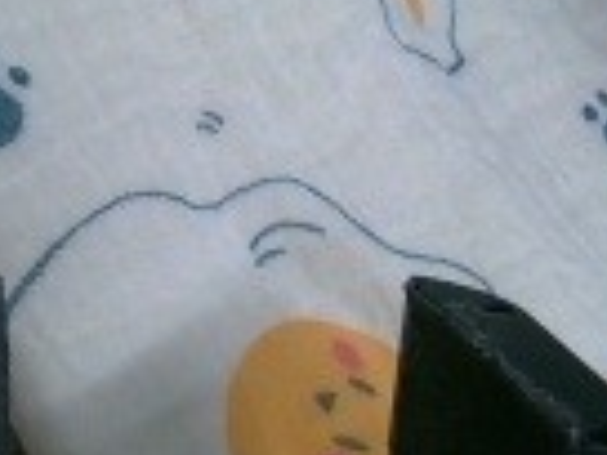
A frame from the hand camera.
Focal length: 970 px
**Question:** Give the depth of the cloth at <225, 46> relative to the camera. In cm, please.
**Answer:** 14.4 cm

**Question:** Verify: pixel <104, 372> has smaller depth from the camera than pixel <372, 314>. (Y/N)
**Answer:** Y

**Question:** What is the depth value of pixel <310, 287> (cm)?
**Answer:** 13.7 cm

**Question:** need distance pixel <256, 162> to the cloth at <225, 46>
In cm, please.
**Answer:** 1.8 cm

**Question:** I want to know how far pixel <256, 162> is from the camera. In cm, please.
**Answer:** 14.0 cm

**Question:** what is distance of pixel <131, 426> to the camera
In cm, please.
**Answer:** 11.4 cm

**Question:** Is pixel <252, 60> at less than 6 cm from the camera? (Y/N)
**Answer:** N

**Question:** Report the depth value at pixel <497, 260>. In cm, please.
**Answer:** 15.0 cm

